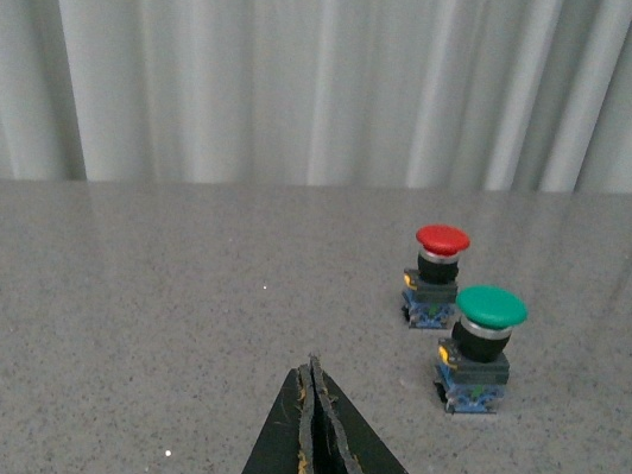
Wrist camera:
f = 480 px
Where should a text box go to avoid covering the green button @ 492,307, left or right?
Left.
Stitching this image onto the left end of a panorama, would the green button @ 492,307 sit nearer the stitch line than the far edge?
Yes.
